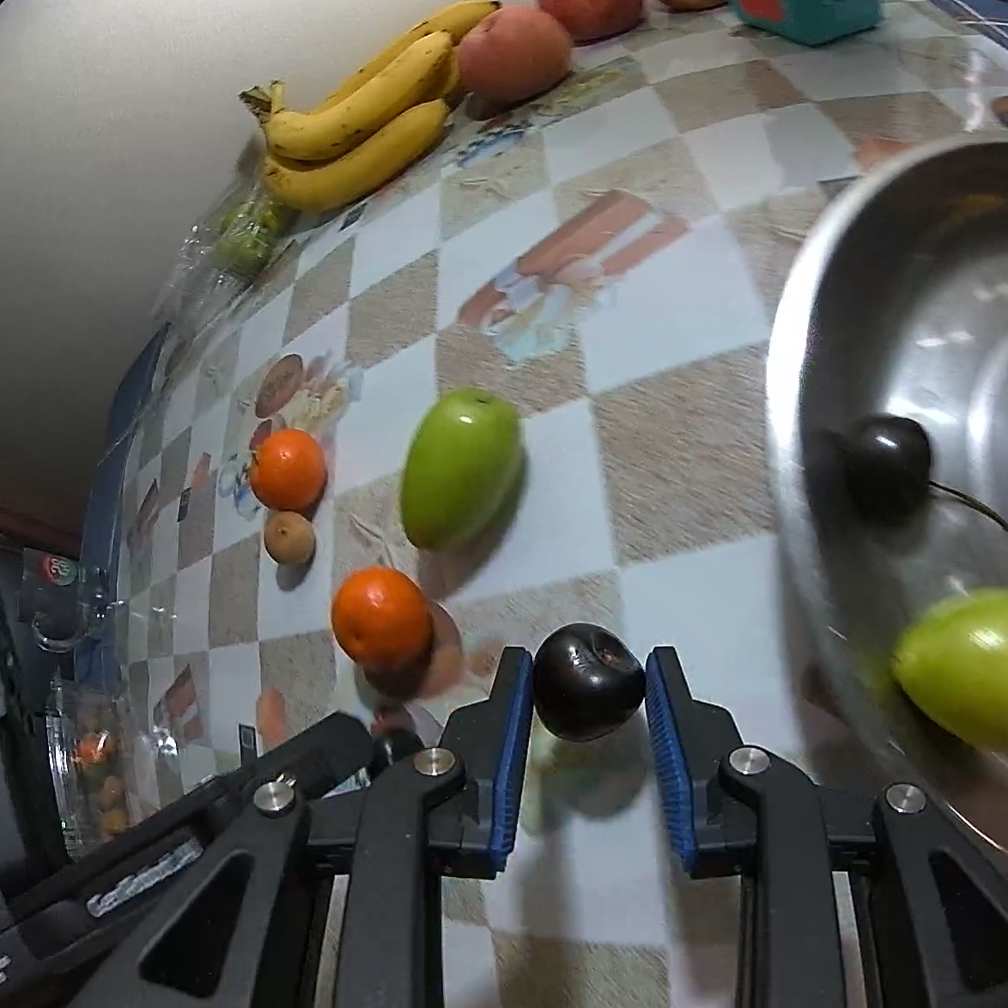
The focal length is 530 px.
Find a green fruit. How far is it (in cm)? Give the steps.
Pixel: (464, 466)
Edge pixels: (440, 549), (484, 390)
Size in pixels = √((484 - 440)² + (549 - 390)²) = 165 px
Actual size ≈ 5.4 cm
Distance from the camera = focal length × actual size / size in pixels = 530 × 5.4 / 165 = 17.3 cm
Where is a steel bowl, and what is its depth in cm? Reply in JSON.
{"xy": [1003, 326], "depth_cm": 12.1}
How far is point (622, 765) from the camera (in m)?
0.146
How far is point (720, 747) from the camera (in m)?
0.086
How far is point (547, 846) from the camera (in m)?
0.149
